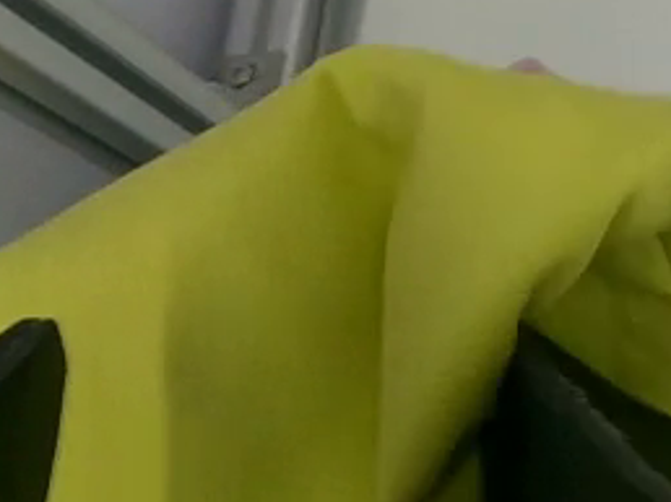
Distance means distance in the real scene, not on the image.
The distance of the point at (435, 370) from the point at (622, 248) is about 1 inch.
The distance of the point at (417, 40) from the point at (328, 11) is about 2 inches.
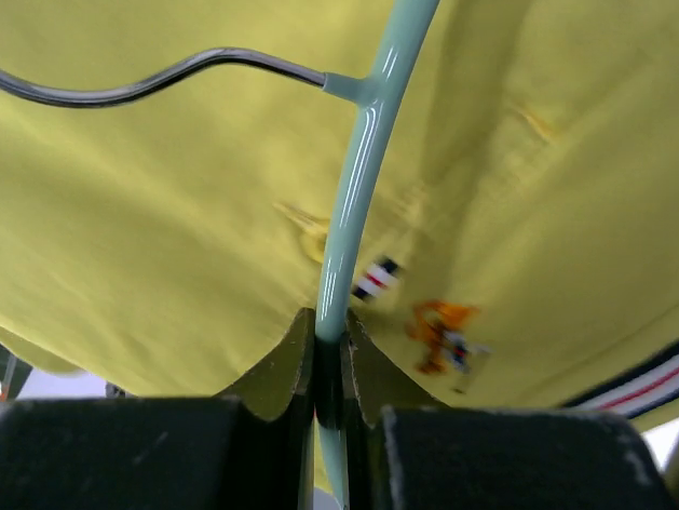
The distance of the point at (648, 134) from the point at (270, 41) is about 4 inches.
The distance of the point at (341, 204) from the point at (40, 214) is about 5 inches.
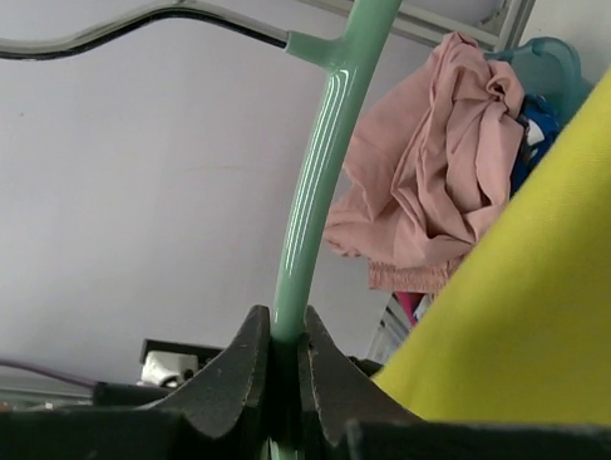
The distance of the point at (496, 160) from the point at (126, 142) is about 20 inches.
The distance of the point at (412, 96) from the point at (257, 200) is about 12 inches.
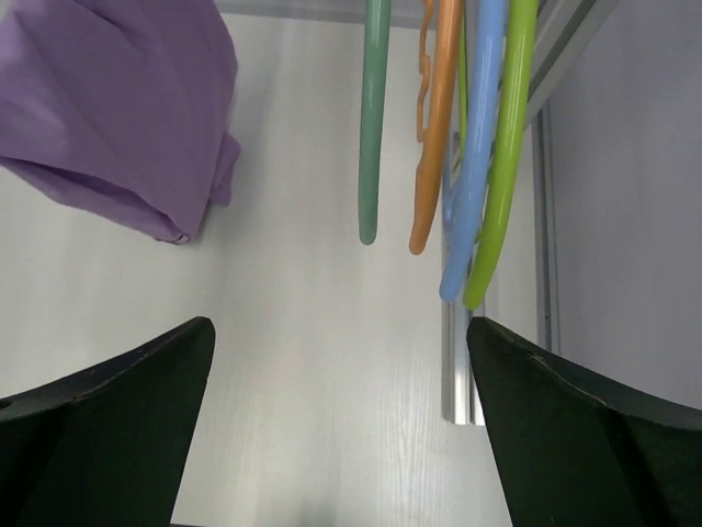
The distance of the point at (101, 509) from the point at (238, 155) is about 22 inches.
The distance of the point at (183, 267) from the point at (637, 19) is about 23 inches.
